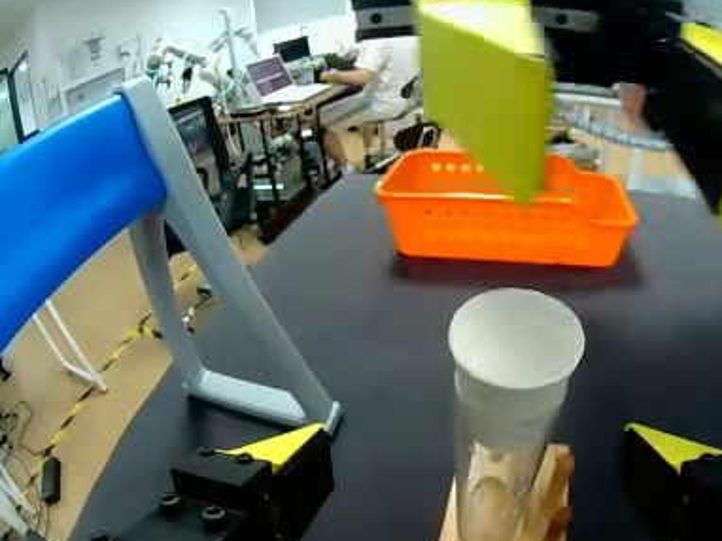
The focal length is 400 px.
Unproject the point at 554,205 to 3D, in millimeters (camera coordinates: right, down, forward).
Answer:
(192, -68, 367)

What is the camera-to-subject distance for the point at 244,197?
1.542 m

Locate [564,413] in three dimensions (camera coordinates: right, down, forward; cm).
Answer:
(15.1, 11.2, 26.5)

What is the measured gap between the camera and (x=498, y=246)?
0.429m

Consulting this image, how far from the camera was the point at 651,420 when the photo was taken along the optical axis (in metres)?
0.234

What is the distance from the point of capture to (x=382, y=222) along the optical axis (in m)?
0.570

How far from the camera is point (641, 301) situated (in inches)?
13.44

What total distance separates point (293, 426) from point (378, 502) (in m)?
0.098

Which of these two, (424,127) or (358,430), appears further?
(424,127)

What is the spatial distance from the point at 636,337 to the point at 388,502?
267mm

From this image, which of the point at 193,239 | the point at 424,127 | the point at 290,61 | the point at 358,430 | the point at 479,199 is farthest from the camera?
the point at 290,61

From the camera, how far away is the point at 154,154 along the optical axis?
0.654 ft

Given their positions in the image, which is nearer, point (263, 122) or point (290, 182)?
point (263, 122)

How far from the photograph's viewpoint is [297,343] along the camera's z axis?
1.297 ft

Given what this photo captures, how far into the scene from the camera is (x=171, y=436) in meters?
0.322

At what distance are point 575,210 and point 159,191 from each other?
36.7cm

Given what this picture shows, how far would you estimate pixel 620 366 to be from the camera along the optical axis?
0.285m

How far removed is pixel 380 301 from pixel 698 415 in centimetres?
32.7

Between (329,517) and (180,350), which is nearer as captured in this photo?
(329,517)

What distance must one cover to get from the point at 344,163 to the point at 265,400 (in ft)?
8.089

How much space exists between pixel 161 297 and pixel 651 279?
48.8 centimetres

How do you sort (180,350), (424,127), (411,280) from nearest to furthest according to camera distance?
(180,350), (411,280), (424,127)

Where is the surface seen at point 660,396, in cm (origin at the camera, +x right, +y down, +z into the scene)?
(23.8, 10.5, 24.8)
